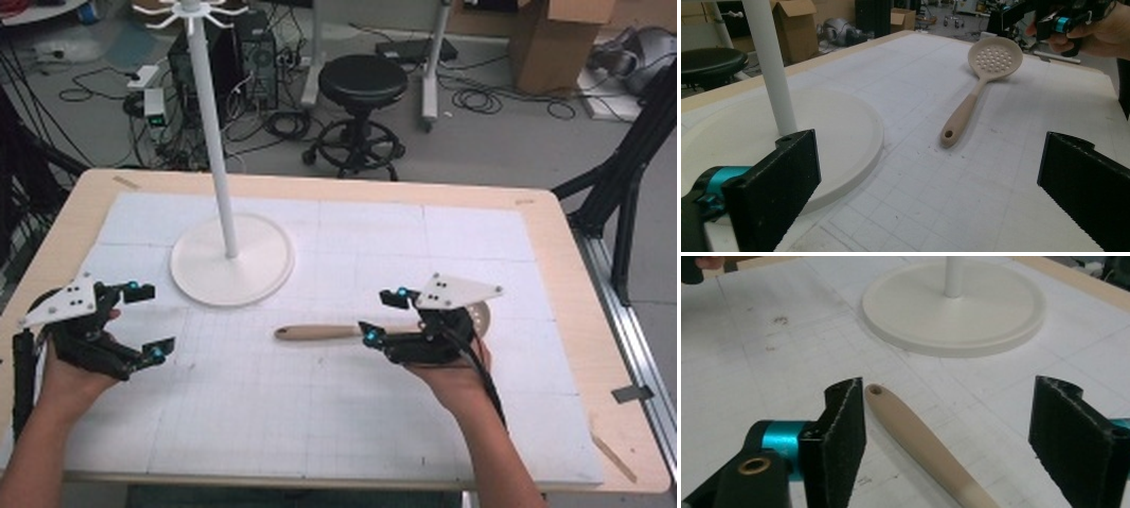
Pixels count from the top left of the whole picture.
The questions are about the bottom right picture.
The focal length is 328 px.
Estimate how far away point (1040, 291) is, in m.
0.373
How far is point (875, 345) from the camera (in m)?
0.327
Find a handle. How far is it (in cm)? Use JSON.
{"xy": [935, 457], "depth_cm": 21.1}
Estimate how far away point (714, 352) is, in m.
0.325
